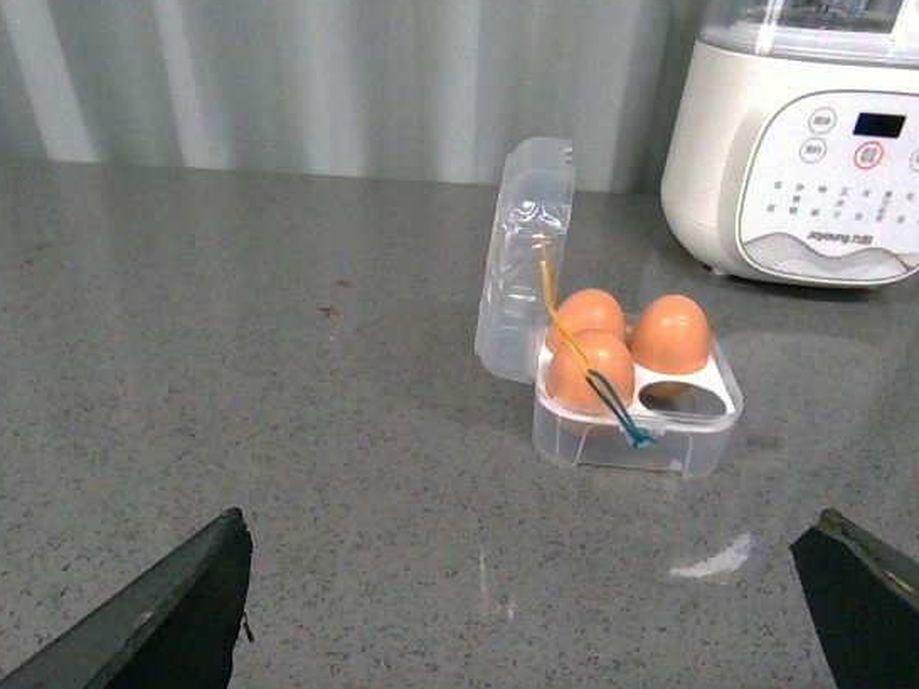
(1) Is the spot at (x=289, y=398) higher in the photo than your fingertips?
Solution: yes
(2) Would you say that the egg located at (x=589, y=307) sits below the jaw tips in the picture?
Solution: no
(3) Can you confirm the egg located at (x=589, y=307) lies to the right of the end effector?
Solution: yes
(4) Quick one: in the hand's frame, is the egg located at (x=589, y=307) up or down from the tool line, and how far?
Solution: down by 6.7 cm
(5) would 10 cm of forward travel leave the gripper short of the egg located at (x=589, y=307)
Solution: yes
